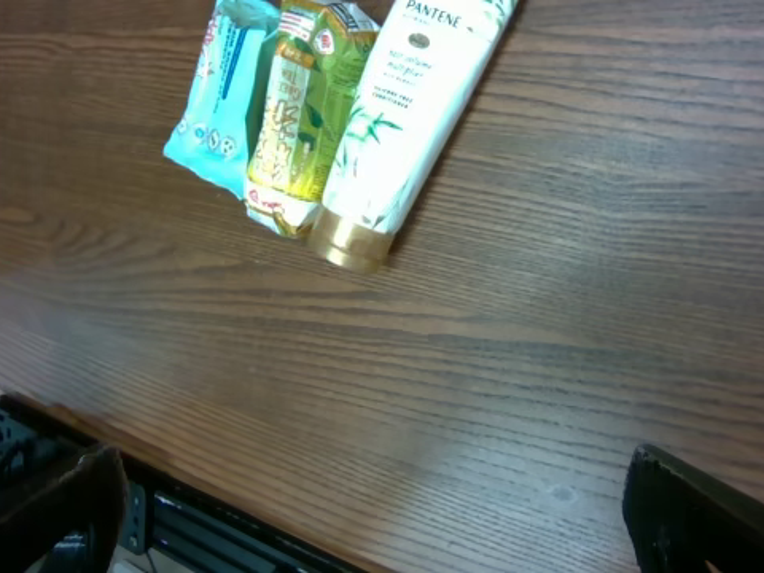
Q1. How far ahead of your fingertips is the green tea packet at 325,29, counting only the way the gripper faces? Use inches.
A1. About 9.9 in.

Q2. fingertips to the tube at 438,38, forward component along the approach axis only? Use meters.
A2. About 0.231 m.

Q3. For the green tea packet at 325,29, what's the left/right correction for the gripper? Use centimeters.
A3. Left: 2.8 cm.

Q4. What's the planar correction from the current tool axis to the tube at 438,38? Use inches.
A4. Right: 1.3 in / up: 3.0 in.

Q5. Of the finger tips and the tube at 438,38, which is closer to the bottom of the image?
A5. The finger tips.

